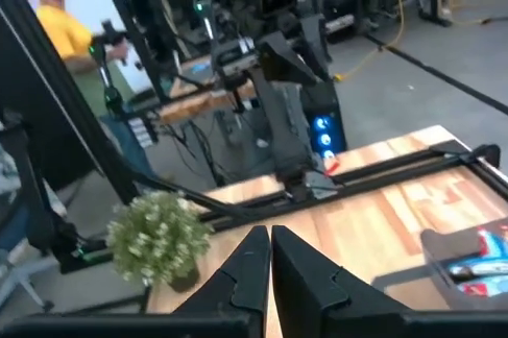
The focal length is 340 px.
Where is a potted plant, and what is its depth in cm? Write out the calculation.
Position in the image: (156, 239)
Endpoints: (121, 274), (190, 208)
Span in the image = sqrt((190 - 121)**2 + (274 - 208)**2) = 95 px
Physical span ~ 16.5 cm
Depth = focal length * physical span / span in the image = 340 * 16.5 / 95 = 59.1 cm
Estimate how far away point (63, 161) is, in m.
3.24
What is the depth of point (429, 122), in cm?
240.2
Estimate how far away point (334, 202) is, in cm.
77.1
